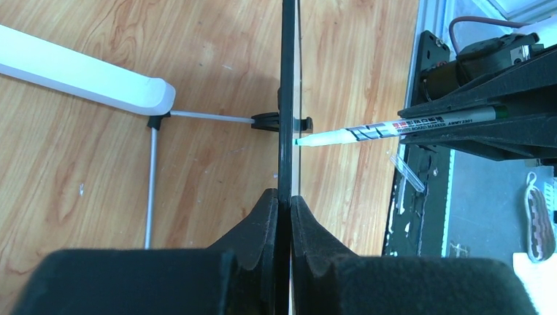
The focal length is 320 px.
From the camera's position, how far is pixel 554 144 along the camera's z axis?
15.2cm

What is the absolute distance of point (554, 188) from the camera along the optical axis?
0.711 m

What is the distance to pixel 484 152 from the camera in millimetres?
205

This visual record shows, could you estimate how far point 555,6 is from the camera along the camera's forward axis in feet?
2.098

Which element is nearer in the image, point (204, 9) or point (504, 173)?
point (204, 9)

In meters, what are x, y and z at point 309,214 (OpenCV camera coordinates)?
(0.011, 0.020, 0.109)

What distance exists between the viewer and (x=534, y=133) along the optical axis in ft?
0.511

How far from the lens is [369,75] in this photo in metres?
0.444

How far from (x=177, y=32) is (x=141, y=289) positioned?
326 millimetres

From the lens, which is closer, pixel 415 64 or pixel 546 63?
pixel 546 63

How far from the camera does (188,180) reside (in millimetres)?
301

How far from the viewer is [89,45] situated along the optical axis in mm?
273

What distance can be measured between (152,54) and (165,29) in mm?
30

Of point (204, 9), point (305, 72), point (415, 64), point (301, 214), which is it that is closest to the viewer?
point (301, 214)

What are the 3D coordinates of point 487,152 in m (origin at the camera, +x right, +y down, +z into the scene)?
(0.139, -0.003, 0.205)

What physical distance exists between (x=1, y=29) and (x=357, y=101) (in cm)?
36.4

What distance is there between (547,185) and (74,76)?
35.62 inches

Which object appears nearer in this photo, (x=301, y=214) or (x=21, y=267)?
(x=301, y=214)

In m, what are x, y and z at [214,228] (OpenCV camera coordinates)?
(-0.062, 0.069, 0.306)

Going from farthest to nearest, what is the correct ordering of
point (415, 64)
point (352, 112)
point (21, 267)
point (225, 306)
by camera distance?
1. point (415, 64)
2. point (352, 112)
3. point (21, 267)
4. point (225, 306)

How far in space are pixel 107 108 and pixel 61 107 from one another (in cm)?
3.3

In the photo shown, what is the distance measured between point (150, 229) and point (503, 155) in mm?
280

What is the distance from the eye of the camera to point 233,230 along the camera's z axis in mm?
94
